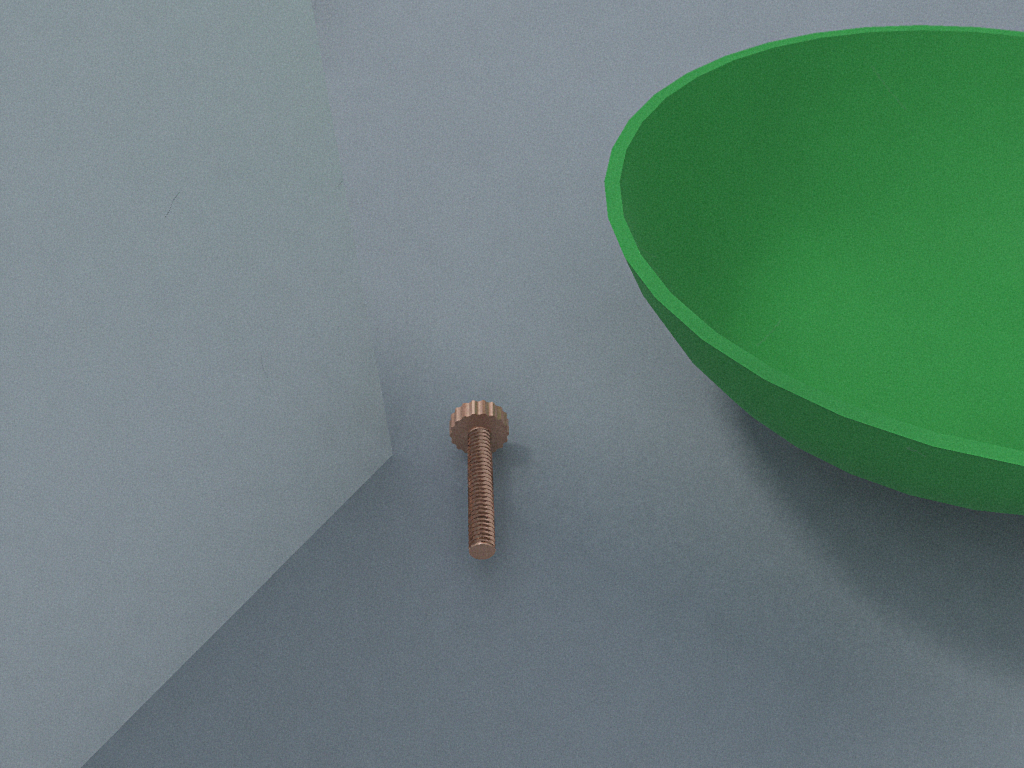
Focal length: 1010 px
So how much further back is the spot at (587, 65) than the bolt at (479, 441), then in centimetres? 13.9 centimetres
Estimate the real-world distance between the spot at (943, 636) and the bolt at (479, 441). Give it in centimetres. 9.0 centimetres
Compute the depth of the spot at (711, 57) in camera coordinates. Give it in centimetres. 33.7 centimetres
